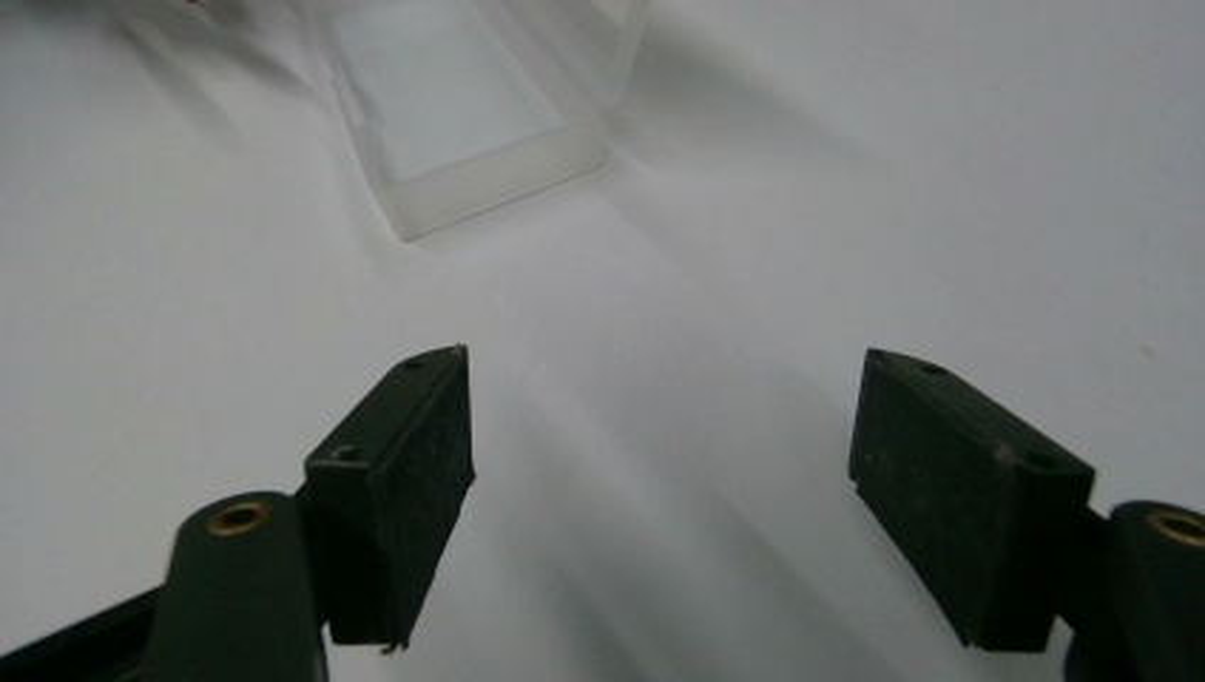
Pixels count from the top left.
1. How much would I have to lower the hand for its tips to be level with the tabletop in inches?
1.2
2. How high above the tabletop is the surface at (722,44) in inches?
0.0
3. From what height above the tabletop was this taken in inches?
5.0
